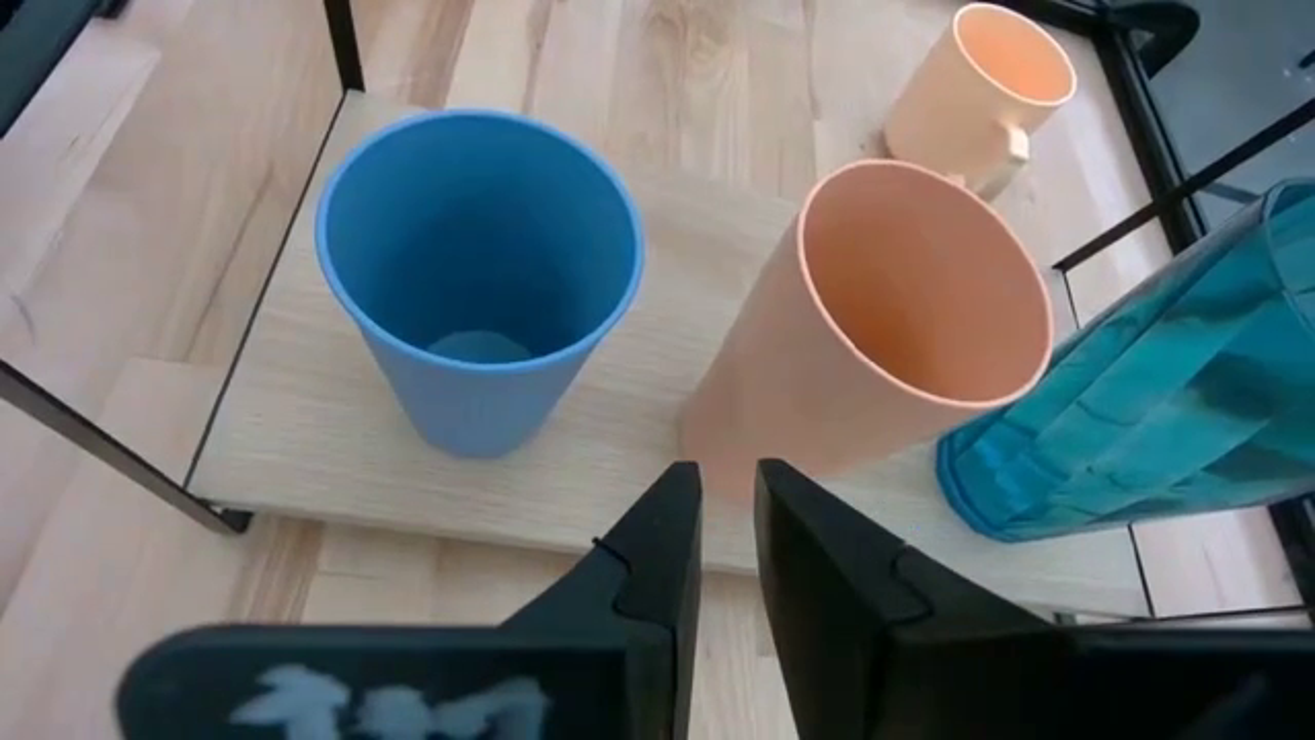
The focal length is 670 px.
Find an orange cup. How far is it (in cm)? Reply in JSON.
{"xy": [888, 340], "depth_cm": 23.1}
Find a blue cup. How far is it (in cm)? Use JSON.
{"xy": [481, 243], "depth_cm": 22.6}
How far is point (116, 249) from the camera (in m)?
0.289
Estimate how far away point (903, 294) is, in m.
0.219
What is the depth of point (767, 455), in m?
0.221
